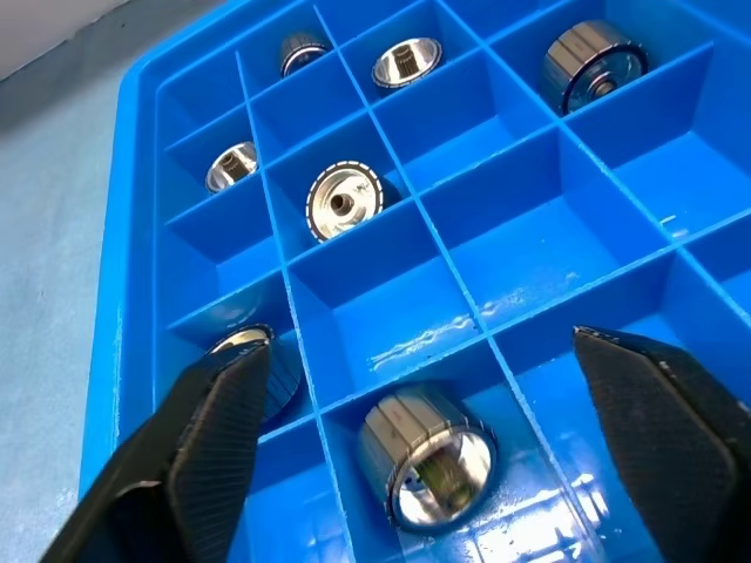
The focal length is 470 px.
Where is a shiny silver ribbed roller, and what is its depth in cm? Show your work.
Location: (428, 456)
Endpoints: (373, 408), (472, 507)
Apparent size = √((472 - 373)² + (507 - 408)²) = 140 px
Physical size ≈ 3.7 cm
Depth = focal length × physical size / apparent size = 470 × 3.7 / 140 = 12.4 cm
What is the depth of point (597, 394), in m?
0.094
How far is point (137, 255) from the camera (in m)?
0.172
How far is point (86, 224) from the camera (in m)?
0.306
